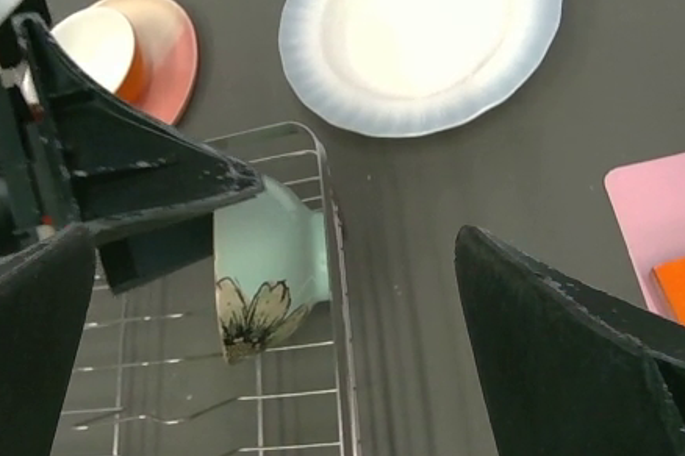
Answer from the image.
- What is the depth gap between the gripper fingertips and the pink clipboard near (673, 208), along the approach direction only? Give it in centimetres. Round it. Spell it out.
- Thirteen centimetres
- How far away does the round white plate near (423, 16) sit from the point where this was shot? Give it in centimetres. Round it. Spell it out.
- Forty-seven centimetres
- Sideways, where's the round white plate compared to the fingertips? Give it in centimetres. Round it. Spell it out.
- Eleven centimetres to the right
